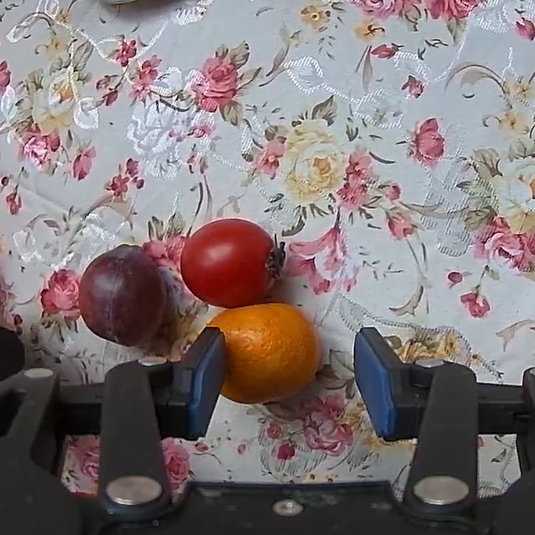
1. I'm about to grab the larger red tomato @ <232, 262>. How wide is it? Round it. Don't use digits.
three centimetres
2. what depth is the larger red tomato @ <232, 262> at
Round it. Don't use digits.
seventeen centimetres
